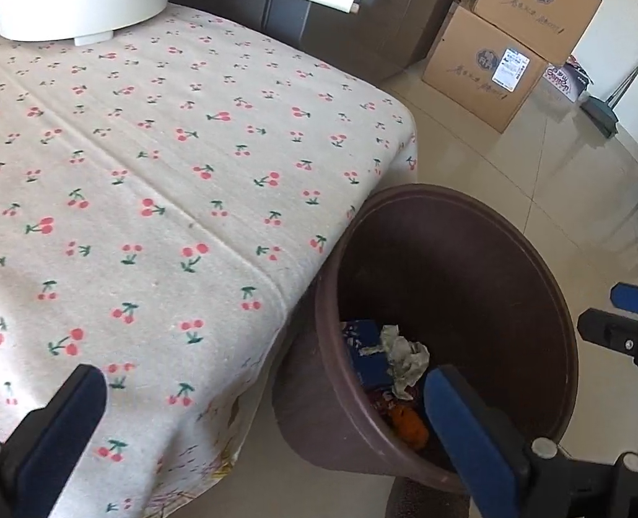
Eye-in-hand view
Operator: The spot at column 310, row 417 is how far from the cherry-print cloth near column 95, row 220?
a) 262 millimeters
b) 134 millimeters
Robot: a) 262 millimeters
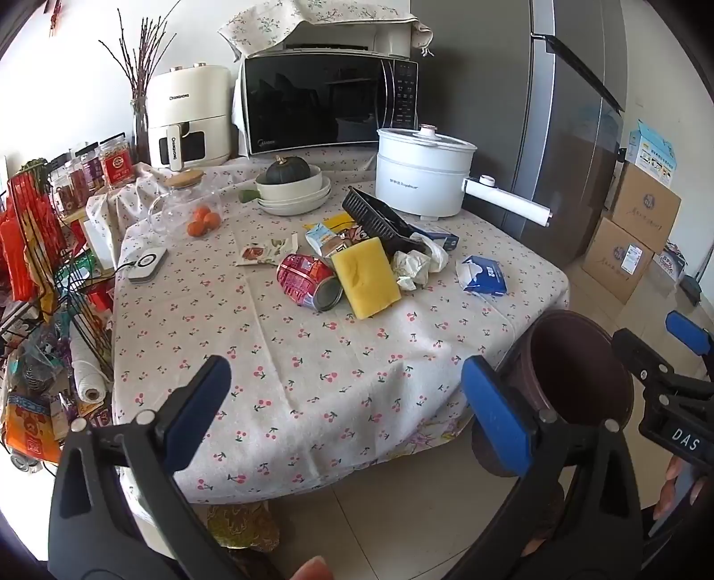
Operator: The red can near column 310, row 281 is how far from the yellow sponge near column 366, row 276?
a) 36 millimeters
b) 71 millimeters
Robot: b) 71 millimeters
